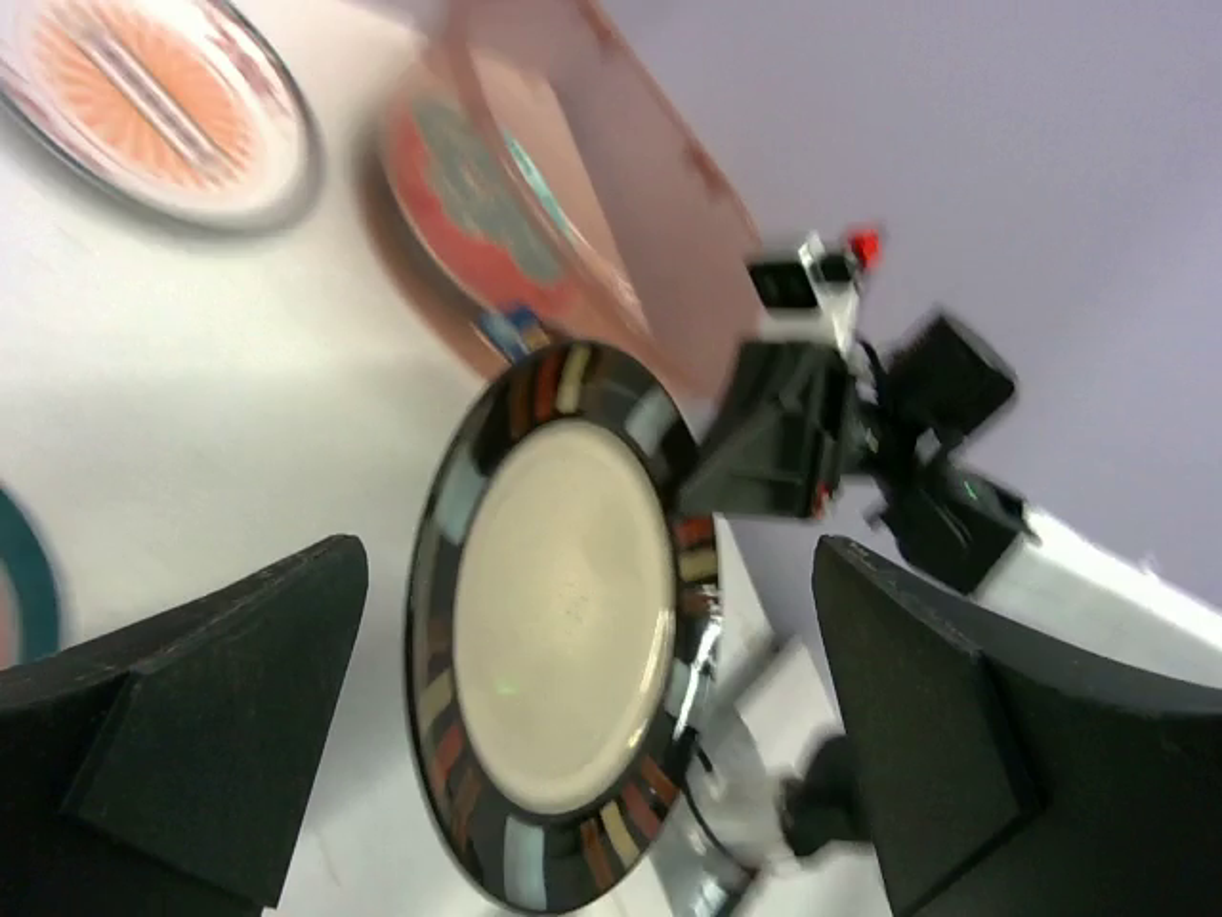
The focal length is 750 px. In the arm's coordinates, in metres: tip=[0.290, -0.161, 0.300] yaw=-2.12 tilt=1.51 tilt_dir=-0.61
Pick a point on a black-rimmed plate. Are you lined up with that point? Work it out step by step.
Black-rimmed plate: pixel (566, 600)
Where the gripper would land if lowered straight down: (71, 773)
Error right in the image ≈ 0.116 m
Error up in the image ≈ 0.067 m
Image right, in the arm's axes = (cos(yaw), sin(yaw)) = (cos(-2.12), sin(-2.12)) = (-0.522, -0.853)
Image up, in the arm's axes = (-sin(yaw), cos(yaw)) = (0.853, -0.522)
Move = error right * image right + error up * image up = 0.116 * (-0.522, -0.853) + 0.067 * (0.853, -0.522) = (-0.003, -0.134) m
Target = tip + move = (0.290, -0.161) + (-0.003, -0.134) = (0.287, -0.295) m
Length of the move = sqrt((-0.003)^2 + (-0.134)^2) = 0.134 m
Lined up (within 0.02 m)? 0.134 >= 0.02, so no
